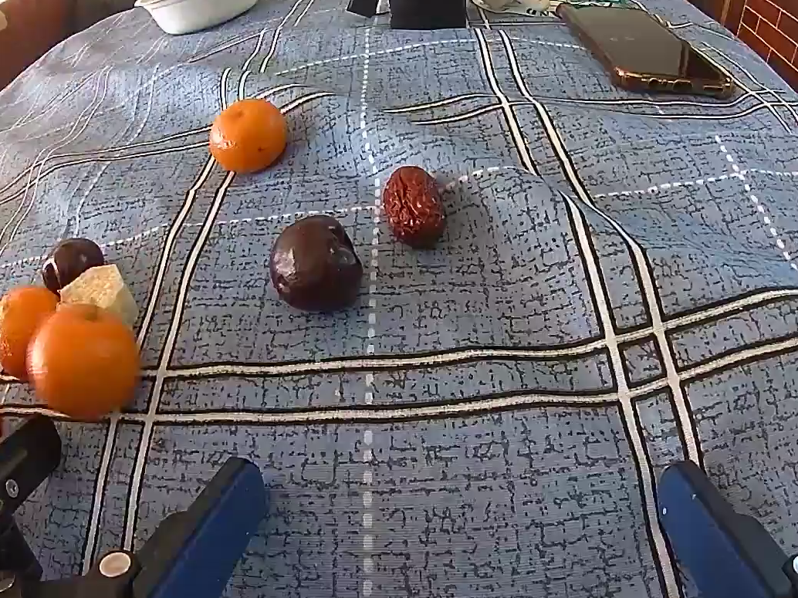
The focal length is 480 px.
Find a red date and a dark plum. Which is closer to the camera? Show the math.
Red date: pixel (414, 205), depth: about 15.0 cm
Dark plum: pixel (316, 263), depth: about 12.9 cm
Depths: 12.9 < 15.0
Answer: dark plum
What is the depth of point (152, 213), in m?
0.172
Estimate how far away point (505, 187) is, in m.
0.154
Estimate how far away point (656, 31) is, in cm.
26.7
